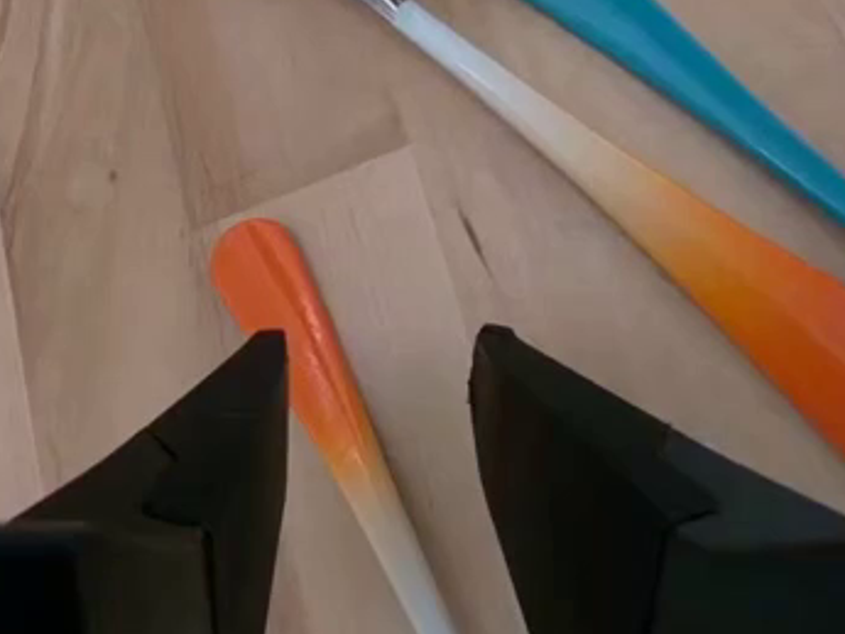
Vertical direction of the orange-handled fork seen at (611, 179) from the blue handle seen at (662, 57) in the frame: down
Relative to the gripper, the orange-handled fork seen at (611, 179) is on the right.
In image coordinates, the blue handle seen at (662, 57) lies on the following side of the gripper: right.
